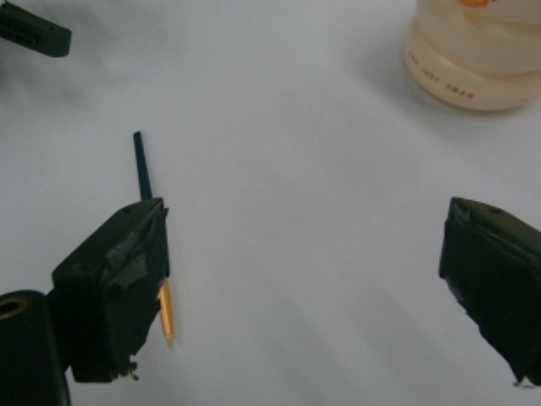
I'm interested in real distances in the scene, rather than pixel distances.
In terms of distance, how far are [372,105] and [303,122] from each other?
2.00 inches

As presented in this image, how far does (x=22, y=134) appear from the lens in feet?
0.875

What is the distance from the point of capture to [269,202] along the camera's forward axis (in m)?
0.228

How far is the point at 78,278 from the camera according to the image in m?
0.064

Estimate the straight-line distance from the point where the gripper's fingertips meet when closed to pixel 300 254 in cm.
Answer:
10.2

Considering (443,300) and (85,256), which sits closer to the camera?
(85,256)

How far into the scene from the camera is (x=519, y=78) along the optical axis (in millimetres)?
218

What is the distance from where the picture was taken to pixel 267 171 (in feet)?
0.783

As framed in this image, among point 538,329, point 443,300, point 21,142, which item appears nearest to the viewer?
point 538,329

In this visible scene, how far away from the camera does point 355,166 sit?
23.6cm

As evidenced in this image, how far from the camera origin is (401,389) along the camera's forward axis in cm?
17.7

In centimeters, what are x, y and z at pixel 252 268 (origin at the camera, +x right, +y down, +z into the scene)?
(-1.0, 3.7, 21.0)

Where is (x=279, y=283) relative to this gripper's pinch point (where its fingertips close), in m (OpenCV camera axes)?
(-0.003, 0.038, 0.092)

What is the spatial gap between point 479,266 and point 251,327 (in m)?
0.136

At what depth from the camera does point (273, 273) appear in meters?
0.208

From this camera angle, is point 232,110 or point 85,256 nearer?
point 85,256

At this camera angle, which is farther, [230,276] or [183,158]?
[183,158]

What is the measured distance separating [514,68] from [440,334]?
0.155 metres

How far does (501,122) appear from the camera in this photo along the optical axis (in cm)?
24.4

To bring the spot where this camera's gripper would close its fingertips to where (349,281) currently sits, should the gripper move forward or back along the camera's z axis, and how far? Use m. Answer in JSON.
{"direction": "forward", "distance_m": 0.090}

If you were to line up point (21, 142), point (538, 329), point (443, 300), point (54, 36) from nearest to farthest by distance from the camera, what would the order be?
point (538, 329) < point (443, 300) < point (54, 36) < point (21, 142)

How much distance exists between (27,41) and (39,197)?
0.337 ft

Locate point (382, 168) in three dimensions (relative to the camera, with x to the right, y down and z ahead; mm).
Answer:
(72, -22, 234)

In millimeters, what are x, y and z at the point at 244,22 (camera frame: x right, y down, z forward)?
(-22, -152, 309)

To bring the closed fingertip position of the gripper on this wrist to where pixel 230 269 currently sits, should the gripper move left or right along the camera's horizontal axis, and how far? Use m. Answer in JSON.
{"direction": "left", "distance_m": 0.031}

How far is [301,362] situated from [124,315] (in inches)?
5.32

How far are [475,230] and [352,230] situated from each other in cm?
13.3
